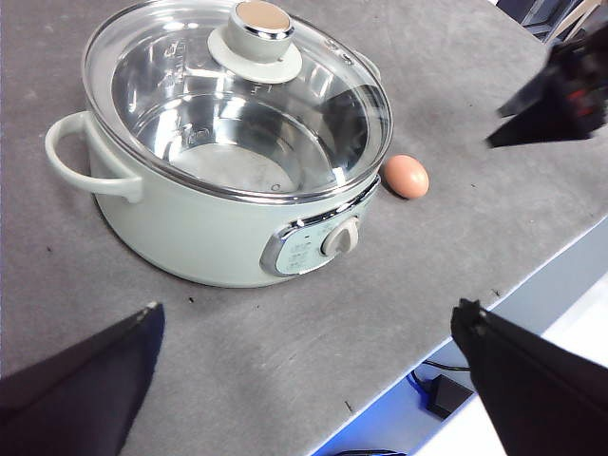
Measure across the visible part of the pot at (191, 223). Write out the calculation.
Physical span: about 21.9 cm
Edges: (83, 77), (367, 203)
Apparent span = sqrt((367 - 83)^2 + (203 - 77)^2) = 311 px
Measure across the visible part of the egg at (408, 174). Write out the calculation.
Physical span: about 4.9 cm
Edges: (391, 192), (420, 163)
Apparent span = sqrt((420 - 391)^2 + (192 - 163)^2) = 41 px
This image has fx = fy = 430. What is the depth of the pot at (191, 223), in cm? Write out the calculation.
Depth = focal length * physical span / apparent span = 430 * 21.9 / 311 = 30.3 cm
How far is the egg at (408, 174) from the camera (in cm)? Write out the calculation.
Depth = focal length * physical span / apparent span = 430 * 4.9 / 41 = 51.4 cm
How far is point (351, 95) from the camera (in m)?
0.406
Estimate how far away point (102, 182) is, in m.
0.273
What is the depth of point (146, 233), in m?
0.325
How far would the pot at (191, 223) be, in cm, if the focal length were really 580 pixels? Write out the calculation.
Depth = focal length * physical span / apparent span = 580 * 21.9 / 311 = 40.8 cm
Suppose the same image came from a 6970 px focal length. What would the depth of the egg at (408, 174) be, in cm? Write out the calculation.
Depth = focal length * physical span / apparent span = 6970 * 4.9 / 41 = 833.0 cm
